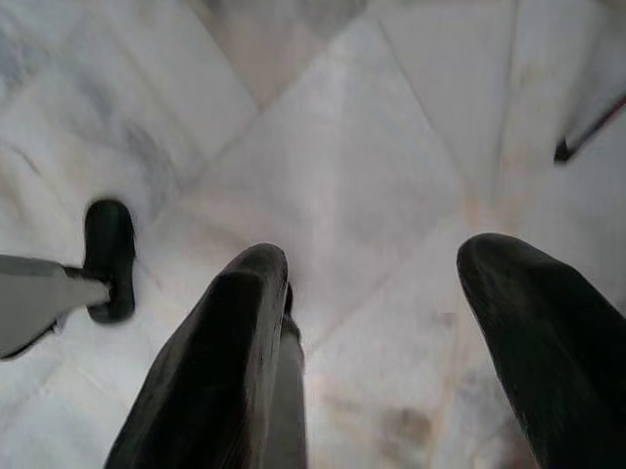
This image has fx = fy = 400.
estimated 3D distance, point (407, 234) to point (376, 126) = 17 centimetres.
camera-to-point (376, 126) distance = 60 centimetres.
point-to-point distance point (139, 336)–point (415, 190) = 48 centimetres.
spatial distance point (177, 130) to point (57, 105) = 18 centimetres.
